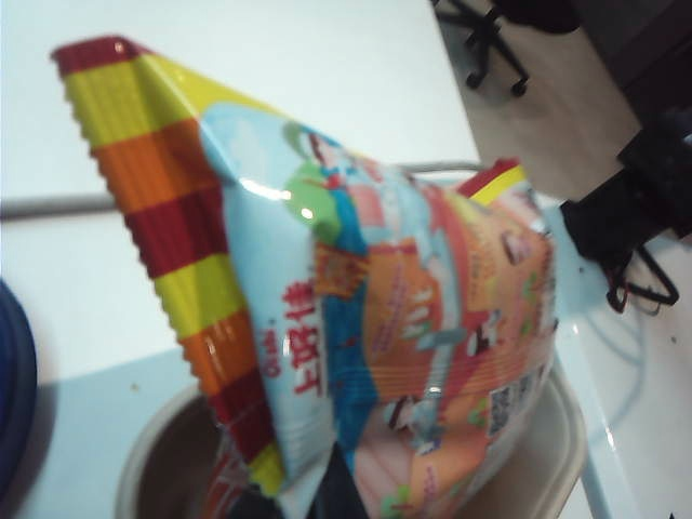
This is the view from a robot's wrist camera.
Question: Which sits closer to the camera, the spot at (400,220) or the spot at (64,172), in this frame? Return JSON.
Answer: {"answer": "spot at (400,220)"}

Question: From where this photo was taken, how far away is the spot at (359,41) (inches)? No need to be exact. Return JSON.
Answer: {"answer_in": 16}

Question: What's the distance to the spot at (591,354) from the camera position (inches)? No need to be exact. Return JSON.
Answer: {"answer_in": 14}

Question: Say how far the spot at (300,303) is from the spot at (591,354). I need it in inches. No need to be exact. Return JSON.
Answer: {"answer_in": 13}

